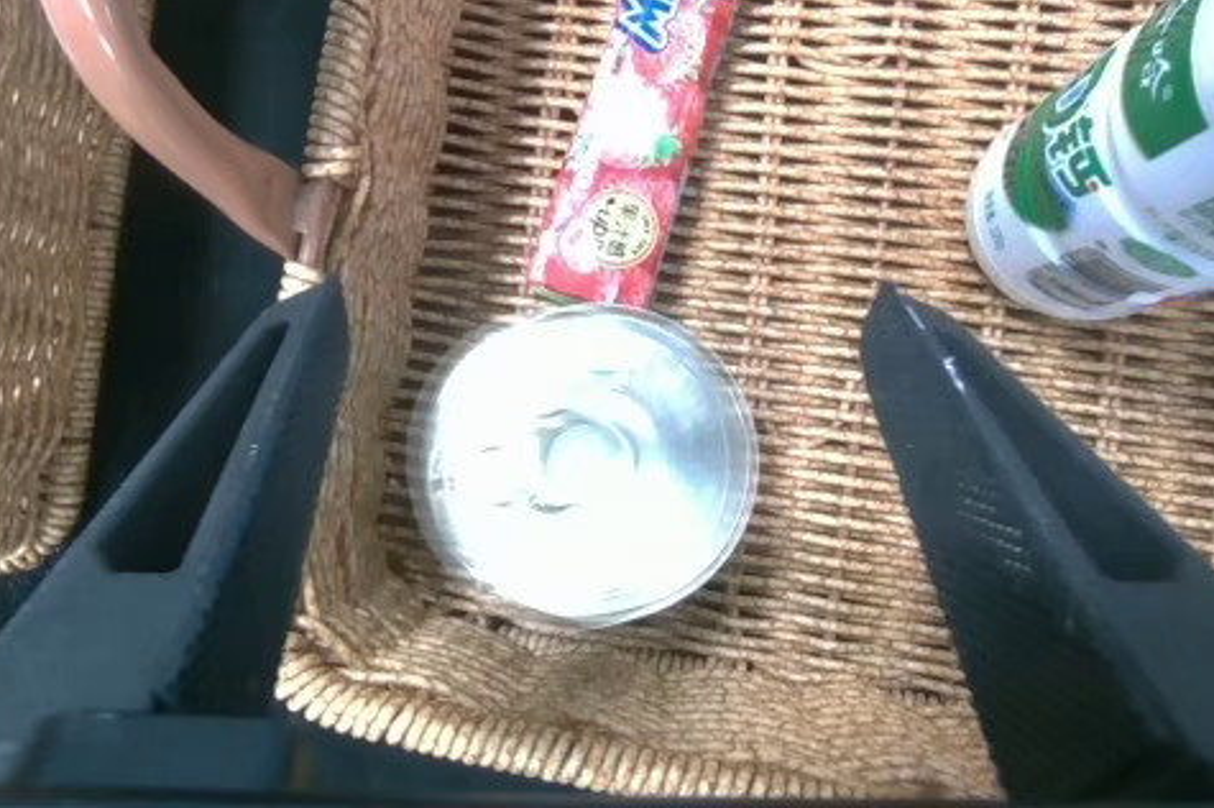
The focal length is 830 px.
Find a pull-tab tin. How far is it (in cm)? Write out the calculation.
Position in the image: (586, 464)
Edge pixels: (420, 447), (755, 484)
Apparent size = √((755 − 420)² + (484 − 447)²) = 337 px
Actual size ≈ 7.2 cm
Distance from the camera = focal length × actual size ÷ apparent size = 830 × 7.2 ÷ 337 = 17.7 cm
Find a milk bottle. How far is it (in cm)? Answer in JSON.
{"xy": [1174, 144], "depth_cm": 12.6}
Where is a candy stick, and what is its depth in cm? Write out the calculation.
Position in the image: (655, 93)
Edge pixels: (603, 72), (703, 102)
Apparent size = √((703 − 603)² + (102 − 72)²) = 104 px
Actual size ≈ 2.6 cm
Distance from the camera = focal length × actual size ÷ apparent size = 830 × 2.6 ÷ 104 = 20.8 cm
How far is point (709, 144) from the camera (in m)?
0.22
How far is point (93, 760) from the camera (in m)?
0.07
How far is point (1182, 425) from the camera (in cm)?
19.9
